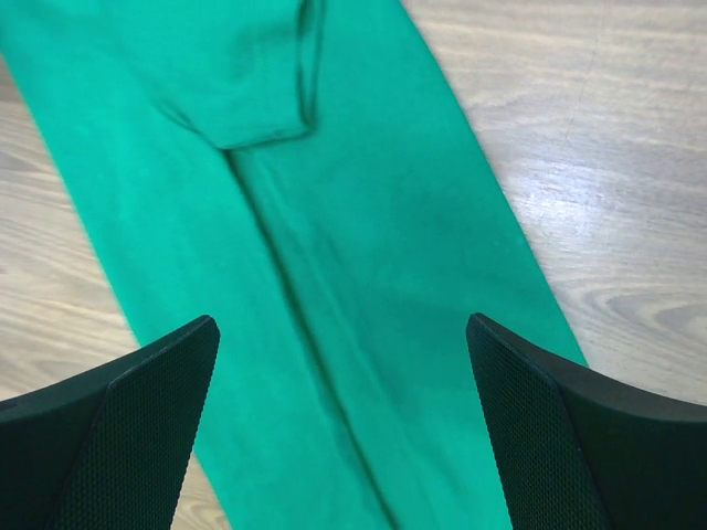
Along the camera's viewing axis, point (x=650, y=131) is 19.8 cm out.
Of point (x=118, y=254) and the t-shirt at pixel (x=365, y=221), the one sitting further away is point (x=118, y=254).
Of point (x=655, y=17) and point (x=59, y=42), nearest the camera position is point (x=655, y=17).
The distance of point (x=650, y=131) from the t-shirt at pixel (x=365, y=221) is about 14.1 cm.
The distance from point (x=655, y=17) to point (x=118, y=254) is 31.4 cm.
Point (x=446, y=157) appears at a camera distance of 22.2 cm.
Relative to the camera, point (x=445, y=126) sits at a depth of 21.9 cm.
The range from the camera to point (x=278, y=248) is 25.4 cm.
